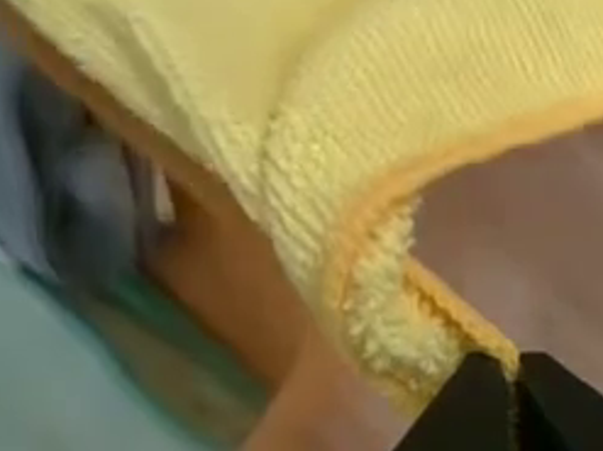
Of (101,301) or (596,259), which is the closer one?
(596,259)

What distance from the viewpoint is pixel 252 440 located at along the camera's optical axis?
0.264 m

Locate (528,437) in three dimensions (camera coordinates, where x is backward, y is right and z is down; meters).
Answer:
(-0.085, 0.026, 0.024)

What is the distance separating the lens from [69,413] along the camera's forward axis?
268 mm

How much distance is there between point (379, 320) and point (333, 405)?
0.161 m

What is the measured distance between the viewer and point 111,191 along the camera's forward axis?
26.7 centimetres

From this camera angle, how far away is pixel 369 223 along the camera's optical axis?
0.121m

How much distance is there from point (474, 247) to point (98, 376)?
126 mm

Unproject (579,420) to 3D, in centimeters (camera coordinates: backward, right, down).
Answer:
(-7.8, 2.9, 2.0)

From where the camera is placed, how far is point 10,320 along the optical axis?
0.276 m

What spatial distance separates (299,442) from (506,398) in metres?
0.203

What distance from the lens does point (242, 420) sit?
10.43 inches

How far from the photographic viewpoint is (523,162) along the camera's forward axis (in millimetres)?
222

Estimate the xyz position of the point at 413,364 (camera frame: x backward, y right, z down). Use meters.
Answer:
(-0.113, 0.017, 0.020)

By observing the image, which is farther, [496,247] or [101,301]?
[101,301]

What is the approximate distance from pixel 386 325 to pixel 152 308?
0.182 metres

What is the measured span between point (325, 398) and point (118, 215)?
91 millimetres

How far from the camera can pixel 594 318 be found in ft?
0.714

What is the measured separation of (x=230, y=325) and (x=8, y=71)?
107 mm

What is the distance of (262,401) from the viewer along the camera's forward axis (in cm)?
27.4
